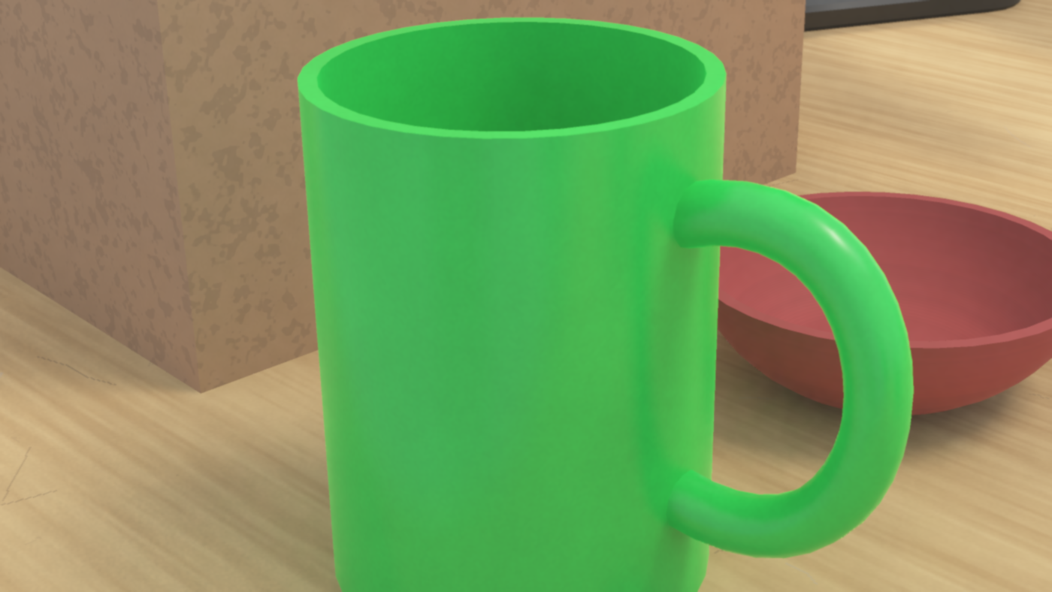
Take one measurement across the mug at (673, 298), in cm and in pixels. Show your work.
Actual span ≈ 9.0 cm
Endpoints: (316, 326), (888, 282)
Apparent span = √((888 - 316)² + (326 - 282)²) = 574 px
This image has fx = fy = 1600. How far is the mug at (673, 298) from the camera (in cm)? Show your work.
Depth = focal length · actual span / apparent span = 1600 · 9.0 / 574 = 25.1 cm
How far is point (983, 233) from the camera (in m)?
0.362
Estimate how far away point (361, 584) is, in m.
0.266
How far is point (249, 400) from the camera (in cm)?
34.1
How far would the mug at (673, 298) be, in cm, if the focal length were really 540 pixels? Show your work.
Depth = focal length · actual span / apparent span = 540 · 9.0 / 574 = 8.5 cm
